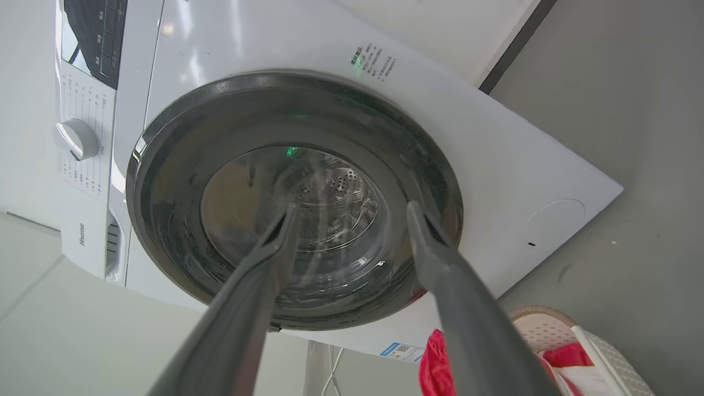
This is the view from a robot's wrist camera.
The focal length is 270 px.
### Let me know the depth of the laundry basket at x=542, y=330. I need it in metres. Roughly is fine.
0.39 m

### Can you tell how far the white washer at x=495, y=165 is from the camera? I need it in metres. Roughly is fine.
0.40 m

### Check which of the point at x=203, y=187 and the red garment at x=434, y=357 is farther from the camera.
the red garment at x=434, y=357

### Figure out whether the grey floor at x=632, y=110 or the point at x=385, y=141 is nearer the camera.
the point at x=385, y=141

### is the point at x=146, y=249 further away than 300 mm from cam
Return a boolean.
true

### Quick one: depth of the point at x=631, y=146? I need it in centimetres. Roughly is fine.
46 cm

